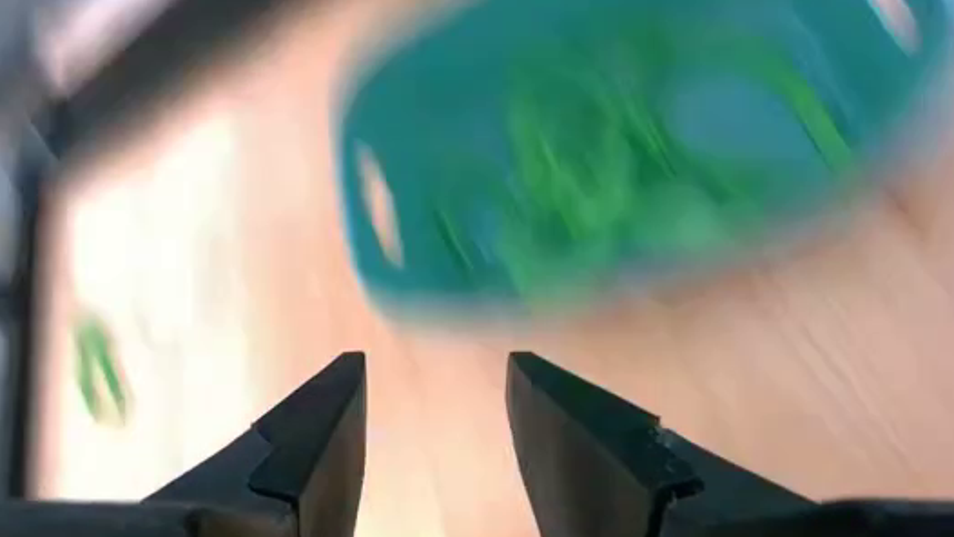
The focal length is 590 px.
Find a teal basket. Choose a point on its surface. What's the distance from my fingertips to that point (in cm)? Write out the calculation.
Where the fingertips would meet: at (445, 383), depth ≈ 11.0 cm
Teal basket: at (642, 109), depth ≈ 19.2 cm
Forward = object depth − fingertip depth = 19.2 − 11.0 = 8.2 cm
Right of the fingertips ≈ 7.2 cm
Down from the fingertips ≈ -7.5 cm
Straight-line distance = √(forward² + right² + down²) = √(8.2² + 7.2² + (-7.5)²) = 13.2 cm
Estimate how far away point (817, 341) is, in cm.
15.9
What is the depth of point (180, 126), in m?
0.376
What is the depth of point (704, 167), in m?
0.181
